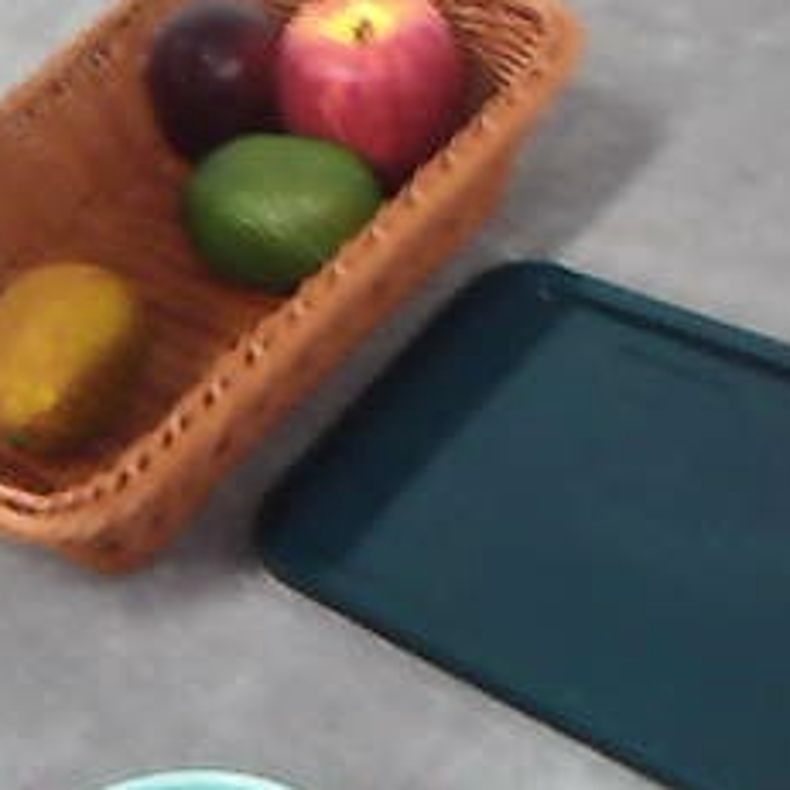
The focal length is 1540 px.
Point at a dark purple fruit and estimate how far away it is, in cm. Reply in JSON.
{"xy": [210, 70], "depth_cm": 58.0}
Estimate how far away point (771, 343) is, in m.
0.512
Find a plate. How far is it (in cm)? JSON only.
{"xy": [774, 579], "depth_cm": 45.6}
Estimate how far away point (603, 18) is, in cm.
65.8
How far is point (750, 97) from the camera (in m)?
0.605
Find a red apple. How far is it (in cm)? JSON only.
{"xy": [377, 70], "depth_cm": 54.0}
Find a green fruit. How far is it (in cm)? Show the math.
Location: (278, 206)
Edges: (207, 260), (340, 147)
Size in the image = √((340 - 207)² + (260 - 147)²) = 175 px
Real size ≈ 6.2 cm
Distance = focal length · real size / size in the image = 1540 · 6.2 / 175 = 54.6 cm
